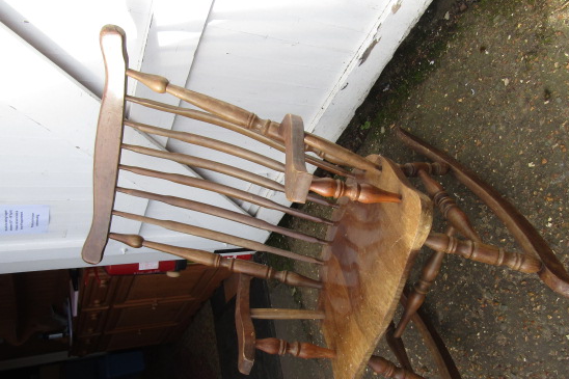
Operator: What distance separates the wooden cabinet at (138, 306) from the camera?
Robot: 270.3 cm
